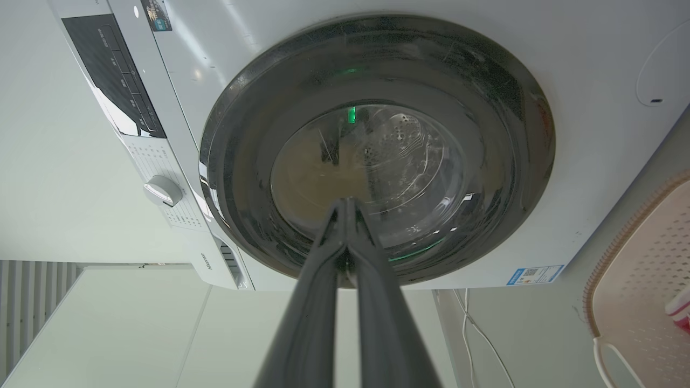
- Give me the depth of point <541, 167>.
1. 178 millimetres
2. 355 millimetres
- 2
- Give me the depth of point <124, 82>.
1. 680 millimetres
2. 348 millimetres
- 2
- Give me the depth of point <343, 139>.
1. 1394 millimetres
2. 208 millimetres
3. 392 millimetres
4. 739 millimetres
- 3
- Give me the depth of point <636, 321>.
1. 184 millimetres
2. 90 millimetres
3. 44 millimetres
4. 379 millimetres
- 4
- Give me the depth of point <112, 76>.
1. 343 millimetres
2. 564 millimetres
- 1
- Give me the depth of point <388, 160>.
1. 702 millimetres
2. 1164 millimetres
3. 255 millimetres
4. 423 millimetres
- 4
